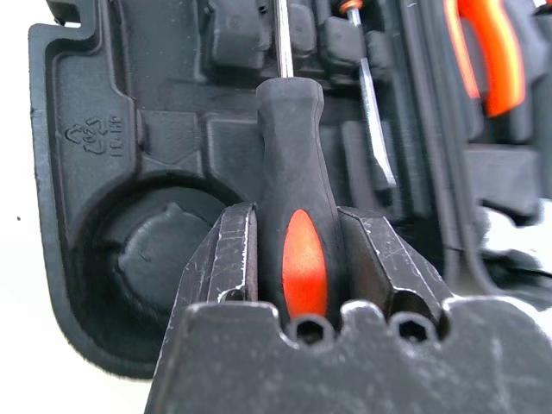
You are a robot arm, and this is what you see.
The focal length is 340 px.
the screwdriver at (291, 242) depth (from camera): 80 millimeters
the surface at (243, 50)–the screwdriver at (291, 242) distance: 80 millimeters
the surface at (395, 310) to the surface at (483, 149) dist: 126 millimeters
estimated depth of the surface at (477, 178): 147 millimeters
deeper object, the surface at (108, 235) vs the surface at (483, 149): the surface at (483, 149)
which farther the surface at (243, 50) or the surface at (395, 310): the surface at (243, 50)
